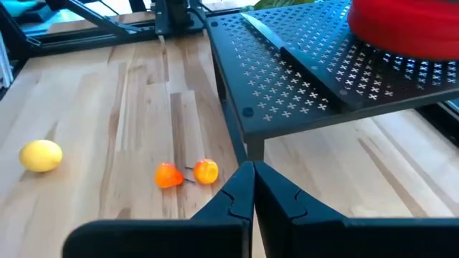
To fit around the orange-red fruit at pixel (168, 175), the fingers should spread 3.3 centimeters.
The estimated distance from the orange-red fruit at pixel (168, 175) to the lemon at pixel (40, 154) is 17.5 centimeters.
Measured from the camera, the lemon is 30.3 centimeters away.
